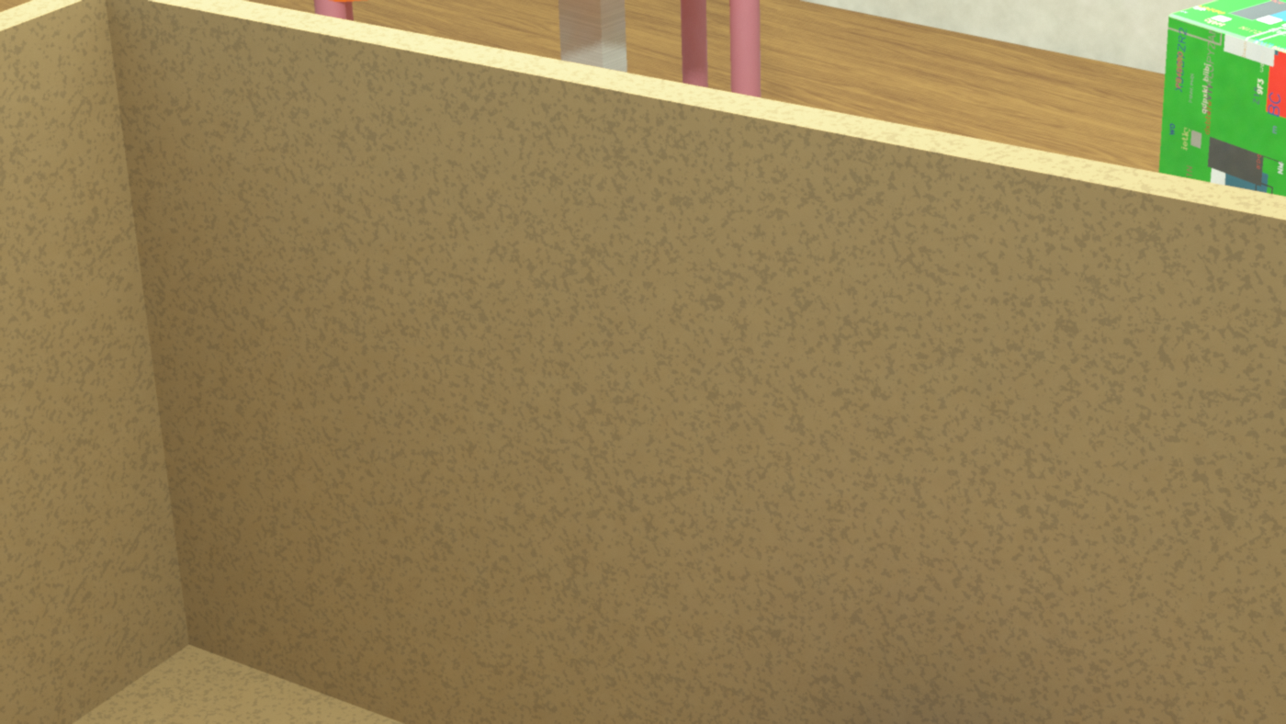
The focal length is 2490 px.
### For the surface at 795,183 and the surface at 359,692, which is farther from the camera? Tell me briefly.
The surface at 359,692 is further away.

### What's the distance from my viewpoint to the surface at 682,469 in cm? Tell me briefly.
65.1 centimeters, roughly.

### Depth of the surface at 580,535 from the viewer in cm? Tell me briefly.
About 68.1 centimeters from the camera.

